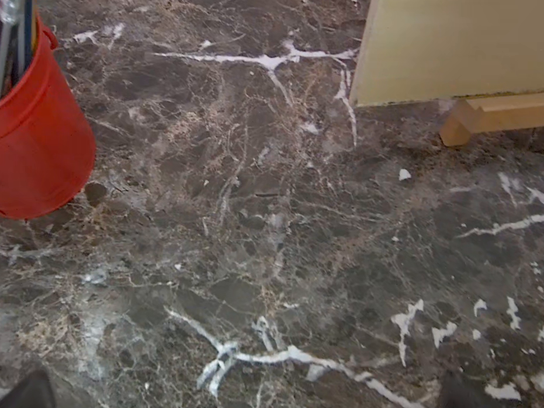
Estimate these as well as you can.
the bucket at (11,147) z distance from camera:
0.195 m.
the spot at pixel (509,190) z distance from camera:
0.333 m.
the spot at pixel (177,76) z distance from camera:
0.319 m.
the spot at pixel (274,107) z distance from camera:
0.324 m.
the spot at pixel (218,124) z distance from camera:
0.311 m.
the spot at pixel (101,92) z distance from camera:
0.303 m.
